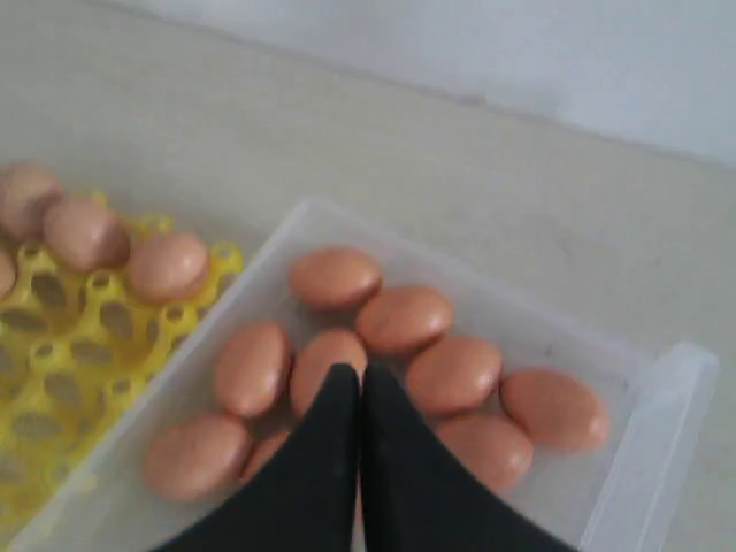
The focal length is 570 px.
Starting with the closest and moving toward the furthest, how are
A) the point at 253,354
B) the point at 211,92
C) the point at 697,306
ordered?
1. the point at 253,354
2. the point at 697,306
3. the point at 211,92

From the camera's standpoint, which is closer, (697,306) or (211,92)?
(697,306)

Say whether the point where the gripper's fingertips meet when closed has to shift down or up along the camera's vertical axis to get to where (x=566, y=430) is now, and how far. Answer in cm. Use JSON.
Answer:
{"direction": "down", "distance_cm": 6.5}

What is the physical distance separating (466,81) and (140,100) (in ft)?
0.877

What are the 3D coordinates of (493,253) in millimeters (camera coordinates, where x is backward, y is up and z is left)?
(-401, -1, -91)

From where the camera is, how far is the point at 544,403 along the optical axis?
0.314 m

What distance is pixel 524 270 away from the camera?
0.395 metres

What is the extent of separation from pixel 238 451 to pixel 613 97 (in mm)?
360

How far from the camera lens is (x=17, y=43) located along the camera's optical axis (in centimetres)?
50.1

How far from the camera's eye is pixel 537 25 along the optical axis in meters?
0.399

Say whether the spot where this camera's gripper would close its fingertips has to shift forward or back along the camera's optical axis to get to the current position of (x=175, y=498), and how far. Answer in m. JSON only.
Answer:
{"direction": "forward", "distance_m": 0.167}

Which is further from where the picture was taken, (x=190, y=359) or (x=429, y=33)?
(x=429, y=33)

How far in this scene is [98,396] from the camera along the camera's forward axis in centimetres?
31.5

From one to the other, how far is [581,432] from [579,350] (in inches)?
2.82

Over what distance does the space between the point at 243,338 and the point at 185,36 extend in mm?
319

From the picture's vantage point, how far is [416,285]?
345 mm

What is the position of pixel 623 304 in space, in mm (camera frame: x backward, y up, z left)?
(-384, -35, -173)

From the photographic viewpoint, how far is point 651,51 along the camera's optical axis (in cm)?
38.7

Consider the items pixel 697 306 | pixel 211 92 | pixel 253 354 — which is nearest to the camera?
pixel 253 354

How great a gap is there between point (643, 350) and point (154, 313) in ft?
1.001

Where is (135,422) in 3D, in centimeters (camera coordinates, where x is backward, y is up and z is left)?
(-30.6, -9.1, 12.4)

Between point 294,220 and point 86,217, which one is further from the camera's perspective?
point 294,220

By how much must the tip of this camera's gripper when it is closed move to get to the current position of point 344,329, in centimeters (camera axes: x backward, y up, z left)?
(-24.7, -1.8, 1.3)

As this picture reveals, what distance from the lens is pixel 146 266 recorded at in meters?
0.319

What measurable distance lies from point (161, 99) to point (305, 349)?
26.8 centimetres

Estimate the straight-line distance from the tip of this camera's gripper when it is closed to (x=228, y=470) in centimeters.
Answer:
20.1

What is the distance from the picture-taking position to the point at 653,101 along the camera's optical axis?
421 mm
